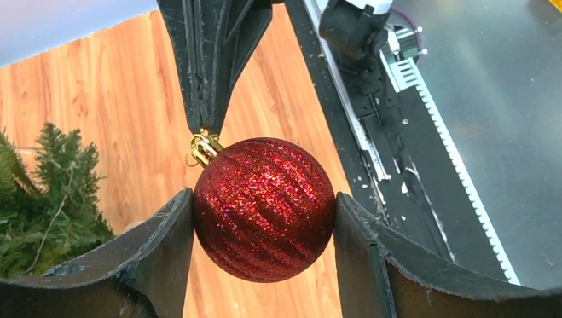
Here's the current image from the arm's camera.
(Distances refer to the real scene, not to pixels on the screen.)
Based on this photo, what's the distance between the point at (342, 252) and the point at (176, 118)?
0.571 meters
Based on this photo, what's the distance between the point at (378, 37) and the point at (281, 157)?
0.412 meters
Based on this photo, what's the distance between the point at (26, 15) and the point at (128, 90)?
0.274 meters
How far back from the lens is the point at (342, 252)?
0.127 meters
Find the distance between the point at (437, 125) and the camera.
0.566 meters
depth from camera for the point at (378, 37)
0.494 meters
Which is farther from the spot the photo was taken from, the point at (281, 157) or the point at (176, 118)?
the point at (176, 118)
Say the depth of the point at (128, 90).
0.684 meters
